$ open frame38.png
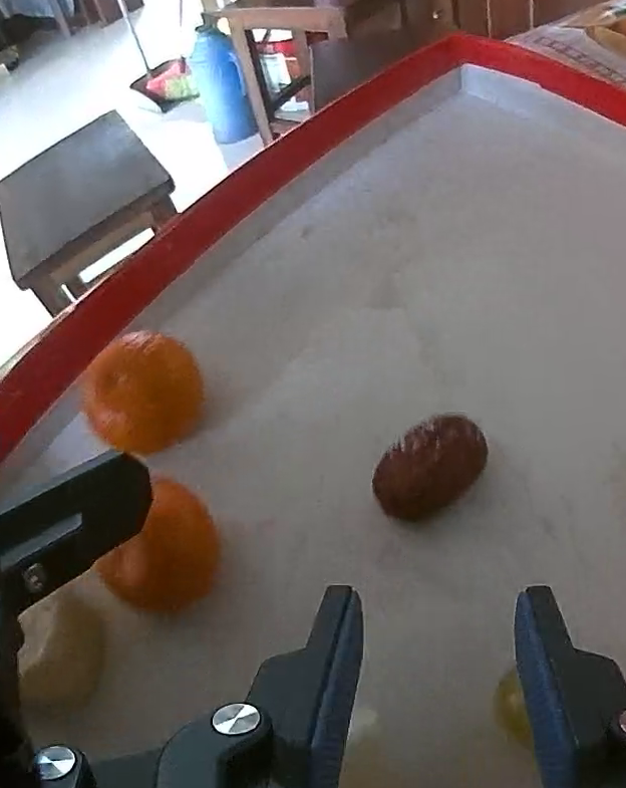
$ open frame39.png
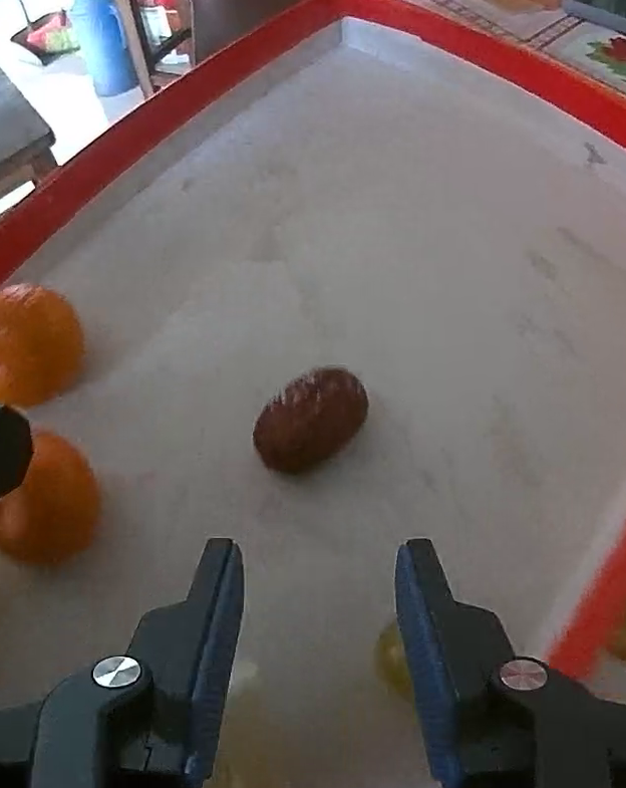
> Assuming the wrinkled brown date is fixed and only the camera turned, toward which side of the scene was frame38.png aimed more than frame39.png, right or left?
Left.
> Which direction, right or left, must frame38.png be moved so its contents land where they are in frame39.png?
Left.
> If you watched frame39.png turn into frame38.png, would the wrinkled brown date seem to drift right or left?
Right.
